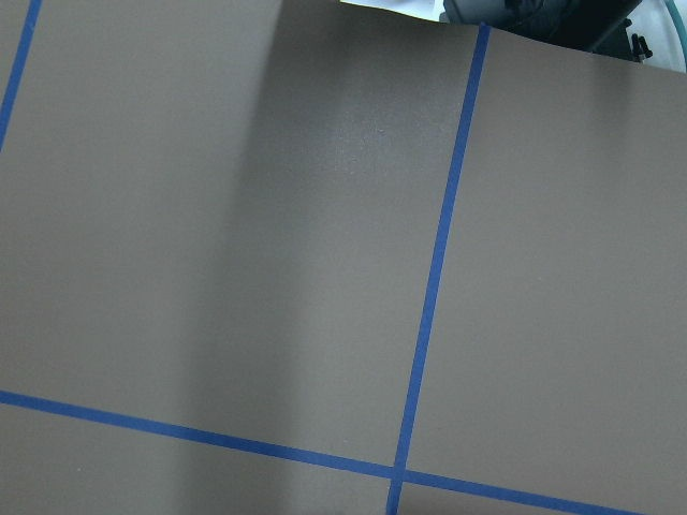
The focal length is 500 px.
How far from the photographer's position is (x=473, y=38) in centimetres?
45.3

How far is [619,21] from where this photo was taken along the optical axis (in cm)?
45.3

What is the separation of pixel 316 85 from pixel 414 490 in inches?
14.37

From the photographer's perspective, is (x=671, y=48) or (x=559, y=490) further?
(x=671, y=48)

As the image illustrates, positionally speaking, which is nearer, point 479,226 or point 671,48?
point 479,226

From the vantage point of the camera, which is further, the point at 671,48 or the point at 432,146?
the point at 671,48

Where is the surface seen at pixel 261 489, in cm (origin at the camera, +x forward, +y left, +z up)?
(41.9, 7.0, -19.8)

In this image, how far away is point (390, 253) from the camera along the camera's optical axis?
0.436m

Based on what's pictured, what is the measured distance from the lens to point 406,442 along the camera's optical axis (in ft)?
1.393

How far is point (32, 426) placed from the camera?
417mm

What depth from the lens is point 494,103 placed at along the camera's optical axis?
0.449m

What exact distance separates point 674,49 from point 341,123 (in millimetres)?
418

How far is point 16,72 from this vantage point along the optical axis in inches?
17.25

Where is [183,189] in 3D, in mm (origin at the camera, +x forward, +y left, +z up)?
(435, 141, 58)

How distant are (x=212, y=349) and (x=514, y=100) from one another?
349 millimetres

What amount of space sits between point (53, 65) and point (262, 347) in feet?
1.024

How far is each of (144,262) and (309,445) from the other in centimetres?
21.3

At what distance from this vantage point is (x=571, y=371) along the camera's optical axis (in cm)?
43.3

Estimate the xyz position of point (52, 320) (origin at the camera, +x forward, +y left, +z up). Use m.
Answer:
(0.424, 0.250, -0.055)

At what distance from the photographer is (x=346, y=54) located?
0.448 metres

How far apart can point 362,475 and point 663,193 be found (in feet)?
1.206
